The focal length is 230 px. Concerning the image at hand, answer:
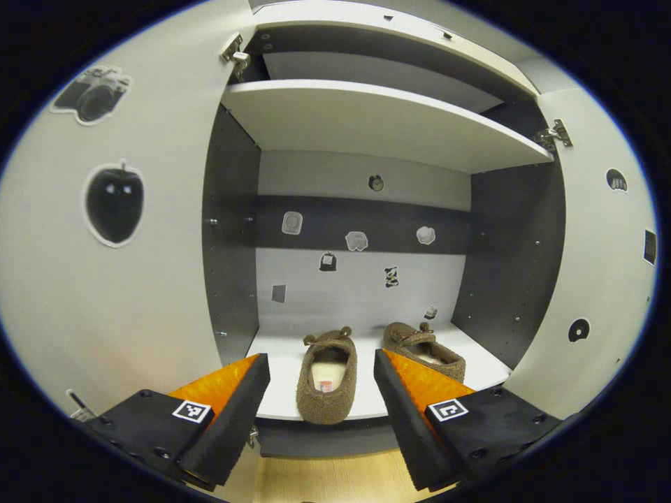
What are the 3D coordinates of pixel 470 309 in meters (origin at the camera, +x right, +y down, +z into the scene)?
(0.346, 0.162, 0.477)

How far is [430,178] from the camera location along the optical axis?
1.514 ft

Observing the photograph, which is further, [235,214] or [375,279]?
[375,279]

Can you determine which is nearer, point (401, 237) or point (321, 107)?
point (321, 107)

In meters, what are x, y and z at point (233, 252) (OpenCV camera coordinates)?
(-0.154, 0.001, 0.314)

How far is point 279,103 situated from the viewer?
22.1cm

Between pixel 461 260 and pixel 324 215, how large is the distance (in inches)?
14.44

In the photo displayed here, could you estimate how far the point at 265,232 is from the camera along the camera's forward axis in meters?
0.44

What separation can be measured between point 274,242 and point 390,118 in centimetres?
33.8

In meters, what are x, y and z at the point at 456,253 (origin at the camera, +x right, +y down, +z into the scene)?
(0.303, 0.004, 0.501)

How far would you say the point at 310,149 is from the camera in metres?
0.41

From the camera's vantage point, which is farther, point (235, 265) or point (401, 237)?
point (401, 237)

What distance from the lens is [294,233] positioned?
17.60 inches

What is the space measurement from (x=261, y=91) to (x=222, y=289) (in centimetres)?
29.5

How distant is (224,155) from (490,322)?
2.045ft

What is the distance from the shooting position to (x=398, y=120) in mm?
262

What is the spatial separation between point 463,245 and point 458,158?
0.24 metres

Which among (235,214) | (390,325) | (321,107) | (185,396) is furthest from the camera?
(390,325)

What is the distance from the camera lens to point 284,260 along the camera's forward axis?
1.495 feet

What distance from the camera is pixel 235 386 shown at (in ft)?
0.30

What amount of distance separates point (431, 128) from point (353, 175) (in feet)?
0.68

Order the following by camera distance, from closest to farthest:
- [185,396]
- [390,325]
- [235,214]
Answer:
[185,396], [235,214], [390,325]

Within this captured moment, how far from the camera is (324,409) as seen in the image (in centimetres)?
19.2
